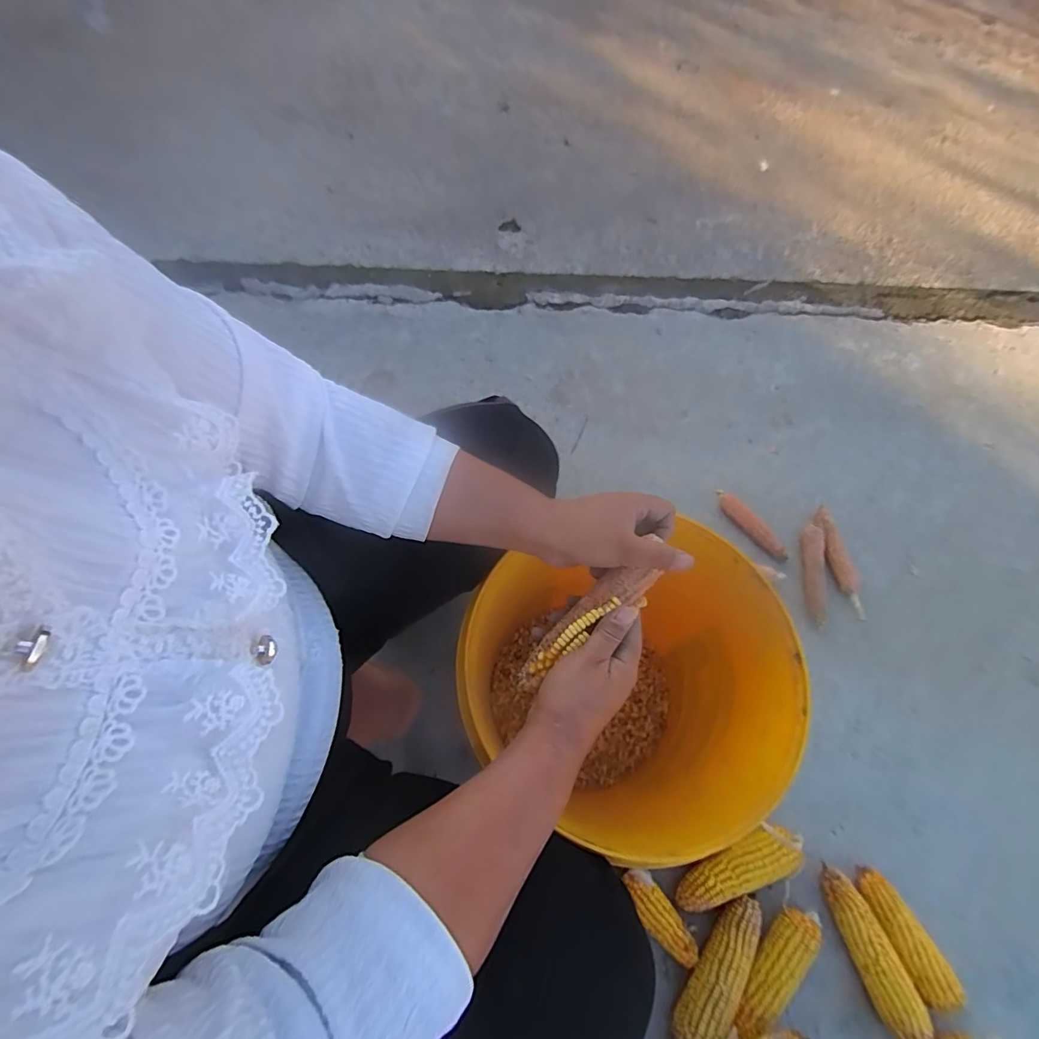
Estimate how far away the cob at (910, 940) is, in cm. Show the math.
Edges: (865, 866), (951, 1011)
Real span ≈ 21.3 cm
Apparent span = √((951 - 865)² + (1011 - 866)²) = 169 px
Focal length ≈ 480 px
Depth = focal length × real span / apparent span = 480 × 21.3 / 169 = 60.5 cm
